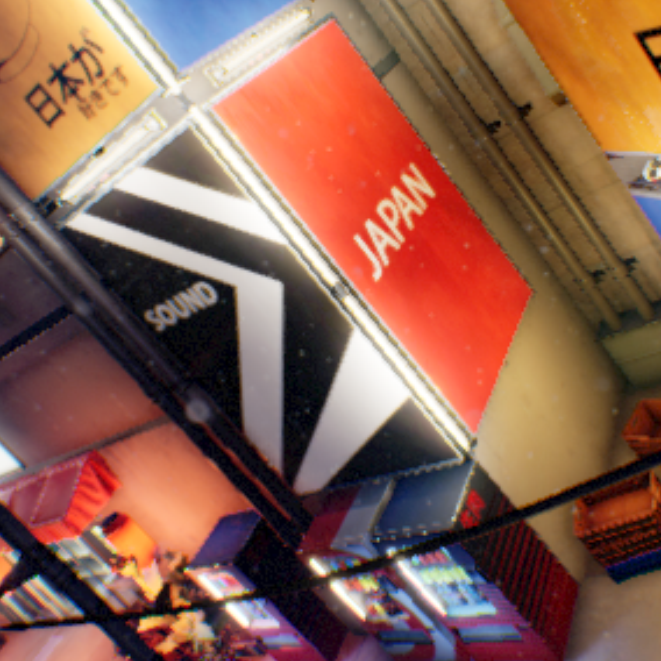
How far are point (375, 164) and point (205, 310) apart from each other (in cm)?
245

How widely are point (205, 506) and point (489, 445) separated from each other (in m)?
4.88

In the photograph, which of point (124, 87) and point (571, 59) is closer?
point (571, 59)

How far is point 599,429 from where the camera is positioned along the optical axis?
32.6 feet

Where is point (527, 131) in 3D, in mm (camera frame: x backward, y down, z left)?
(-8773, -2481, -2442)

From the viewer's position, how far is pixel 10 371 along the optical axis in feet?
37.6

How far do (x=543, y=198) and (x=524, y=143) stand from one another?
108 cm

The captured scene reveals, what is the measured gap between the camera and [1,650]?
19.3 m

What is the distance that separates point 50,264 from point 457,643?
6.34 metres

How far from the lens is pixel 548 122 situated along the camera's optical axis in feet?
29.2

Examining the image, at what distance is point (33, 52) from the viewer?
270 inches

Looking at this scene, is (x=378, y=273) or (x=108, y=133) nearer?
(x=108, y=133)

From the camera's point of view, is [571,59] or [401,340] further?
[401,340]

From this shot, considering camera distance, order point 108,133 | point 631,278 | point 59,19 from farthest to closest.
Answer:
point 631,278 → point 108,133 → point 59,19

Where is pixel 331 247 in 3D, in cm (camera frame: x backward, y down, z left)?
(-731, -85, -3)

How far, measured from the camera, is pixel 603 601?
27.2 feet

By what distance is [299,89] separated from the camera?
7.63 metres

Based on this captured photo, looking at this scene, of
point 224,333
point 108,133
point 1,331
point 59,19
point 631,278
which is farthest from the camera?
point 1,331

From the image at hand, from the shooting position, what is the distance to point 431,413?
25.1 ft

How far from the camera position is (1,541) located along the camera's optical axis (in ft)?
42.8

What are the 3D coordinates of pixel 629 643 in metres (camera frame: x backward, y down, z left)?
(-7.73, 3.05, -3.01)

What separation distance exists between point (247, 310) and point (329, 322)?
96cm

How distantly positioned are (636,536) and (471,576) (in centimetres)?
183
